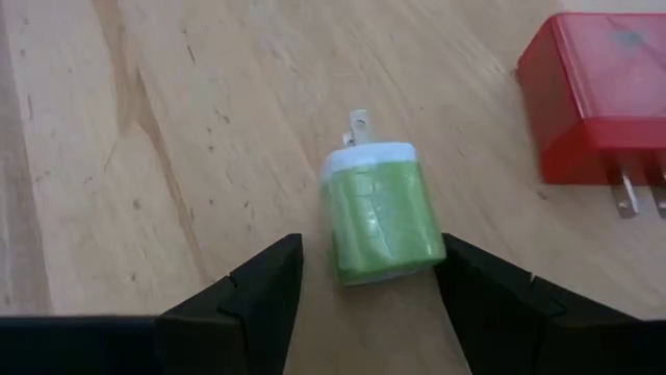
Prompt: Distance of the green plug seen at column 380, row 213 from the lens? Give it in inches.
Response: It's about 3.3 inches away.

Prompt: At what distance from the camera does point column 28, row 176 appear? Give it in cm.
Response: It's about 11.5 centimeters away.

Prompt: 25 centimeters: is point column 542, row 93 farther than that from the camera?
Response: no

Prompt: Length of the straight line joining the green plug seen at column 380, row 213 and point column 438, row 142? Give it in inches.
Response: About 1.9 inches apart.

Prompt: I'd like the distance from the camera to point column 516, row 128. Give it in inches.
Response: It's about 4.8 inches away.

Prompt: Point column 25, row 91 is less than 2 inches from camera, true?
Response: no

